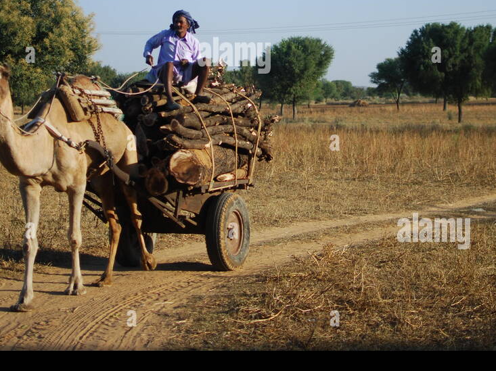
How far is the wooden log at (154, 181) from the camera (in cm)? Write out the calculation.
Endpoints: (156, 167), (156, 196)
True span ≈ 35.3 cm
Span in pixels = 196 − 167 = 29 px
Focal length ≈ 690 px
Distance from the camera = focal length × true span ÷ span in pixels = 690 × 35.3 ÷ 29 = 839.9 cm
